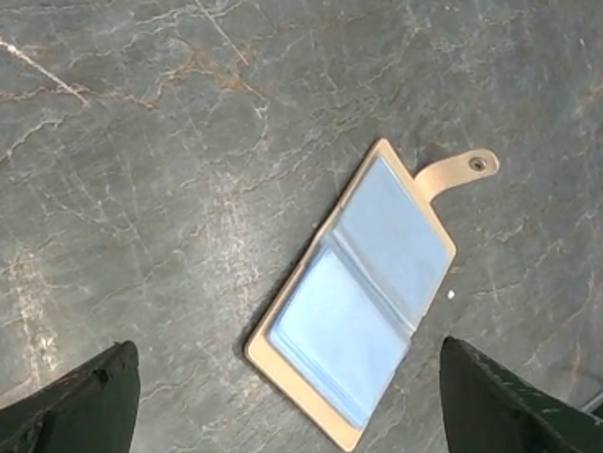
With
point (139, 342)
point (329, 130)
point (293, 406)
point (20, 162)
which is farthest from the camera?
point (329, 130)

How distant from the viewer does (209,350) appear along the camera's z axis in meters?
0.308

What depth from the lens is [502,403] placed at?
0.332 ft

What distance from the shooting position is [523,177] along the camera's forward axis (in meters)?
0.506

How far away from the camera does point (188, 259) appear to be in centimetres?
30.2

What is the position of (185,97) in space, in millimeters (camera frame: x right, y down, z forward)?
(-54, -60, 302)

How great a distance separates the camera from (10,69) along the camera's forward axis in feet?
0.820

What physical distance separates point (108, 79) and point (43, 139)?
4.0cm

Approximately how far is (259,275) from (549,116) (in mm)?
327

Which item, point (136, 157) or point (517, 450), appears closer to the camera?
point (517, 450)

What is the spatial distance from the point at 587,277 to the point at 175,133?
0.437 m

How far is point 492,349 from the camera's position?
476mm

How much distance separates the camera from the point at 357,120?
14.95 inches

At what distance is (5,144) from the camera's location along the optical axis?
0.248 meters

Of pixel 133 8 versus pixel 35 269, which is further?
pixel 133 8

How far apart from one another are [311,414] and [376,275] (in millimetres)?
90

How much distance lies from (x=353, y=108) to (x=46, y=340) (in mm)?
215

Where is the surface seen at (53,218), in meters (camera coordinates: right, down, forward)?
(-0.101, -0.003, 0.259)

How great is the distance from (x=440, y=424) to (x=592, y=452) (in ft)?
1.227

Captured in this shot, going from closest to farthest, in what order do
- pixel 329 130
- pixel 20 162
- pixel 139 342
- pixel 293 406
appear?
1. pixel 20 162
2. pixel 139 342
3. pixel 293 406
4. pixel 329 130

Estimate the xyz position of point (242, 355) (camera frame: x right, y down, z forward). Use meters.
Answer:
(-0.030, 0.066, 0.321)

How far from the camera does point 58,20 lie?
26.3 cm

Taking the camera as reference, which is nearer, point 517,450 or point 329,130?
point 517,450
